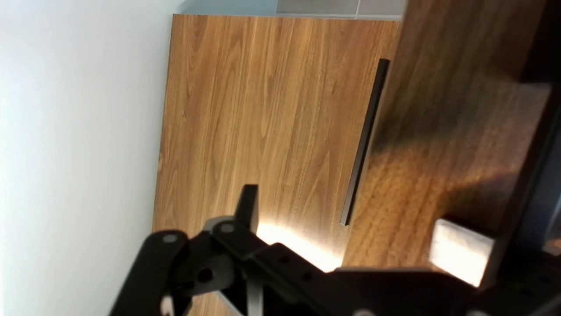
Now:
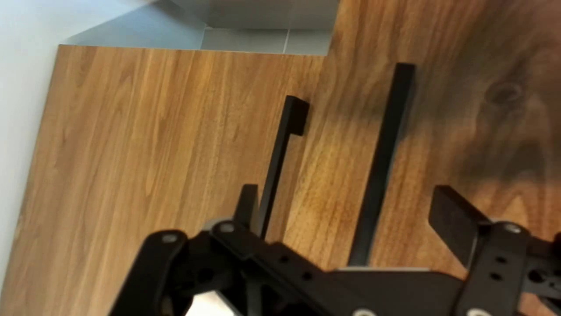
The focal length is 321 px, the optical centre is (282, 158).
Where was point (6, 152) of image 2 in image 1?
[146, 105]
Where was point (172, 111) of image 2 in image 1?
[278, 70]
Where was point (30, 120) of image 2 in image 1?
[159, 80]
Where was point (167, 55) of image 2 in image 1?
[270, 22]
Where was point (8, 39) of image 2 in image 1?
[139, 15]
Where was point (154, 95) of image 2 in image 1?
[262, 56]
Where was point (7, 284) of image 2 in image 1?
[157, 202]
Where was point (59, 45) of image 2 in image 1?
[173, 15]
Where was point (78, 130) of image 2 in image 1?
[199, 86]
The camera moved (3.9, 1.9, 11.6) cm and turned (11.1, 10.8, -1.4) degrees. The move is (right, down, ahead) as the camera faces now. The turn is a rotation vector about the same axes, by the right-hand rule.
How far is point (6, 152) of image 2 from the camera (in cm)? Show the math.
Same point in image 1: (146, 105)
Lens distortion: small
Without the rotation = (146, 105) rotated by (-11.1, -10.8, 1.4) degrees = (71, 161)
Disparity in x = 71 - 6 = 65 px
Pixels from centre = 71 - 282 = -211 px
Depth = (focal length · move right - pixels from centre · move ahead) / disparity = (321 · 3.9 - (-211) · 11.6) / 65 = (1251.9 - (-2447.6)) / 65 = 3699.5 / 65 = 56.9 cm
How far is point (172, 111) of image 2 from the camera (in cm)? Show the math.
Same point in image 1: (278, 70)
Lens distortion: small
Without the rotation = (278, 70) rotated by (-11.1, -10.8, 1.4) degrees = (219, 133)
Disparity in x = 219 - 172 = 47 px
Pixels from centre = 219 - 282 = -63 px
Depth = (focal length · move right - pixels from centre · move ahead) / disparity = (321 · 3.9 - (-63) · 11.6) / 47 = (1251.9 - (-730.8)) / 47 = 1982.7 / 47 = 42.2 cm
